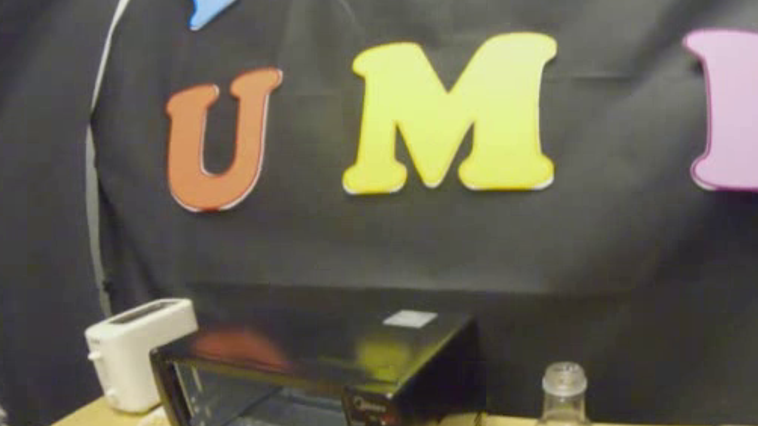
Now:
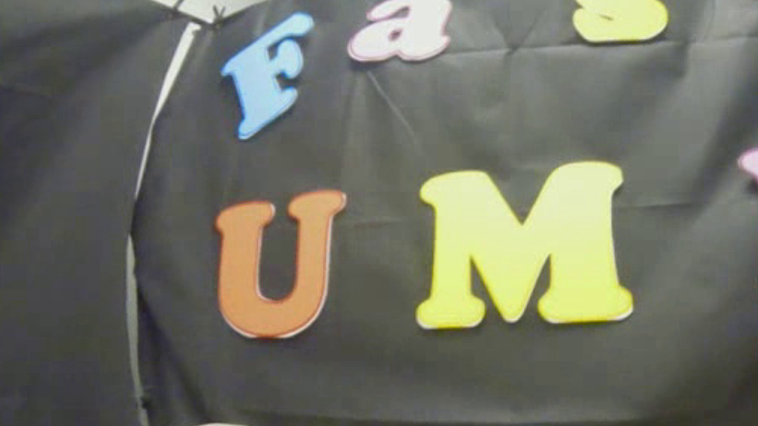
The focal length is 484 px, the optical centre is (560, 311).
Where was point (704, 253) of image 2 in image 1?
[635, 128]
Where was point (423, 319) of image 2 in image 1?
[348, 184]
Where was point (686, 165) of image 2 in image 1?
[627, 41]
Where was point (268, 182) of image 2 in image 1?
[214, 66]
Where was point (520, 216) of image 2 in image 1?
[447, 85]
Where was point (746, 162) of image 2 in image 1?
[692, 42]
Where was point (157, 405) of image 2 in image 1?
[117, 286]
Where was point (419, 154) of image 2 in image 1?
[355, 32]
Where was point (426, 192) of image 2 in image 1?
[358, 64]
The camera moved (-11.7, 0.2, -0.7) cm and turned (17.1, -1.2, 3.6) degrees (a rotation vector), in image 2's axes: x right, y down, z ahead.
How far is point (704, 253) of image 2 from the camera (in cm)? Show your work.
Match in image 1: (635, 128)
Lens distortion: too large to triangulate
Depth ≈ 73.6 cm
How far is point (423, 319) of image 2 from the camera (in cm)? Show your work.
Match in image 1: (348, 184)
Lens distortion: too large to triangulate
Depth ≈ 78.1 cm
